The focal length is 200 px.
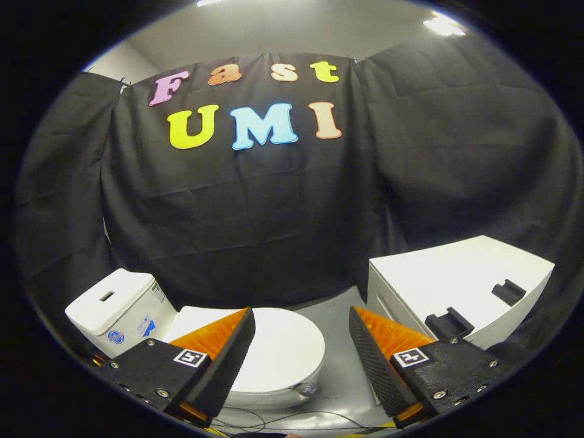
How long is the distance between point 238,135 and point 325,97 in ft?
2.124

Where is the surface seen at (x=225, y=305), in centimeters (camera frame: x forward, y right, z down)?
(109.4, -43.0, 61.6)

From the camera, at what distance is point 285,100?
1.043m

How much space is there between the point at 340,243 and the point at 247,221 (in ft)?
1.891

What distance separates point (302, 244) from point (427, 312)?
93.3cm

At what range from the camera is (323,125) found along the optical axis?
1.086 metres

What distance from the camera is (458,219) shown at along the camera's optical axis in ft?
1.991

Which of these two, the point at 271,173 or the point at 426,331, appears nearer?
the point at 426,331

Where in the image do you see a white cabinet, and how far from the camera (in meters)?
(460, 286), 0.240 meters

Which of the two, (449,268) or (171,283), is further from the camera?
(171,283)

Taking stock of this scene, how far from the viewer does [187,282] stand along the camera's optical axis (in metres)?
1.037

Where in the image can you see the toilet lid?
(278, 353)

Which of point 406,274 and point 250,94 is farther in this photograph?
point 250,94

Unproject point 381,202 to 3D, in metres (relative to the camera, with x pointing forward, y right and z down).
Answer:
(1.082, 0.523, -0.117)

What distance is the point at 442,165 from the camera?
25.42 inches

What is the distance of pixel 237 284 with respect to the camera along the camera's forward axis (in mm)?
1089

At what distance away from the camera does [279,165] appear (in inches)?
41.77

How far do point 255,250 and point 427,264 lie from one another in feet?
2.903

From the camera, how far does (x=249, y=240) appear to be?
1067 mm
